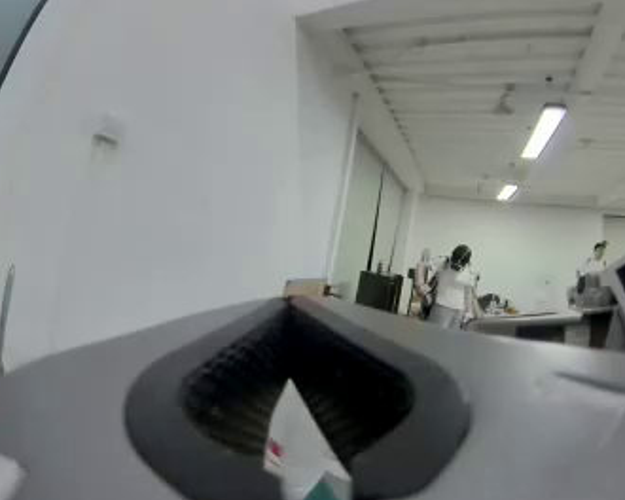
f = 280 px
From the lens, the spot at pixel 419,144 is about 155 inches away.
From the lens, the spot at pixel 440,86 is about 91 inches away.
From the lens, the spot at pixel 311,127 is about 72 inches away.
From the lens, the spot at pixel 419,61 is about 78 inches away.
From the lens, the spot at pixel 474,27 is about 58 inches away.
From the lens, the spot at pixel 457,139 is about 135 inches away.
